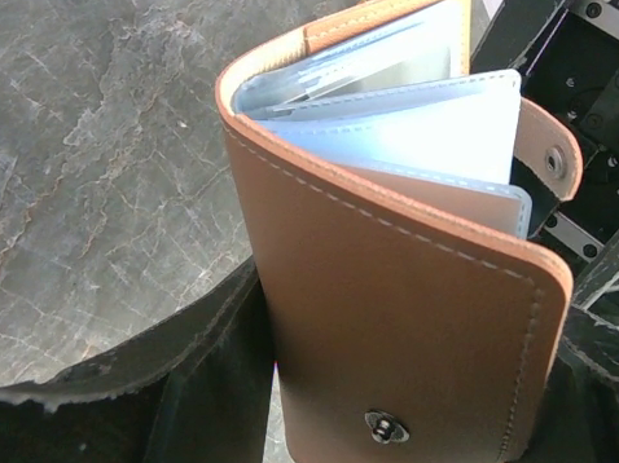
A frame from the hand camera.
Question: Quick one: fingertip distance to the holder at (404, 305)? Reply in plain English.
Answer: Measured from the fingertips, the holder at (404, 305) is 2.3in away.

